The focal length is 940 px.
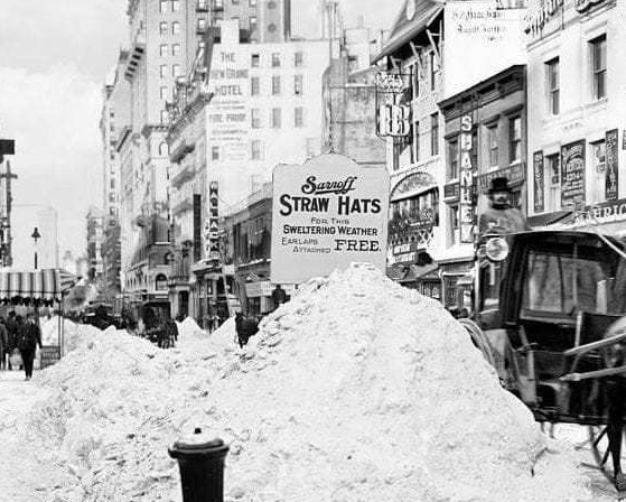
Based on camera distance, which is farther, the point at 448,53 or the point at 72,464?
the point at 448,53

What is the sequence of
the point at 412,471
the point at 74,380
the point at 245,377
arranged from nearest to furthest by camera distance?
the point at 412,471, the point at 245,377, the point at 74,380

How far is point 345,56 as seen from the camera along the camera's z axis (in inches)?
2466

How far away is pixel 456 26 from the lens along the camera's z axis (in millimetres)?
36614

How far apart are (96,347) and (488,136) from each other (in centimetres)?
1987

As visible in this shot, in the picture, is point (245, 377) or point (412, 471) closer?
point (412, 471)

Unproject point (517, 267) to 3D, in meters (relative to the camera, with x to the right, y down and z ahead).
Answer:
(1.72, 0.14, 7.99)

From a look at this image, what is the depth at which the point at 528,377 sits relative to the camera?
7.89 meters

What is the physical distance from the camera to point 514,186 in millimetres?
29777

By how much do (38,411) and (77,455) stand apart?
4507mm

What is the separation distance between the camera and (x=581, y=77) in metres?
20.6

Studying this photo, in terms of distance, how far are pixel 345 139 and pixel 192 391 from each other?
50355 mm

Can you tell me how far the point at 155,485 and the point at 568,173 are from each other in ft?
59.6

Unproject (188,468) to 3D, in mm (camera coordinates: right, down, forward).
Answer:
(-557, 976, 4152)

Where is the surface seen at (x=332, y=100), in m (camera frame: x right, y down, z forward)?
(1.16, -9.31, 59.19)

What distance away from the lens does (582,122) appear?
2300cm

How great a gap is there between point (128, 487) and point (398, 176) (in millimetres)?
34004

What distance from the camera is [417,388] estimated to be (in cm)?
632

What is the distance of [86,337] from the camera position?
2472 centimetres

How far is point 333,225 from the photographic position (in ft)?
41.1

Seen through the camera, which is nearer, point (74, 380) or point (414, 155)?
point (74, 380)

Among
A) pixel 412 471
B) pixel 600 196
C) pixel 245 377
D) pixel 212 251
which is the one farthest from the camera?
pixel 212 251

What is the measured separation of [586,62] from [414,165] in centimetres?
1952
